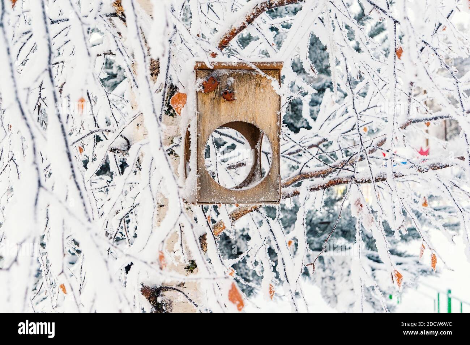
The camera depth at the orange dried leaf at (x=236, y=297) is 794 millimetres.
Looking at the spot at (x=147, y=283) and the spot at (x=12, y=89), what sits nearer the lens is the spot at (x=12, y=89).
Measured from the camera, the spot at (x=21, y=209) is 694 millimetres away.
The camera is separated from the spot at (x=46, y=200) by 703 millimetres.
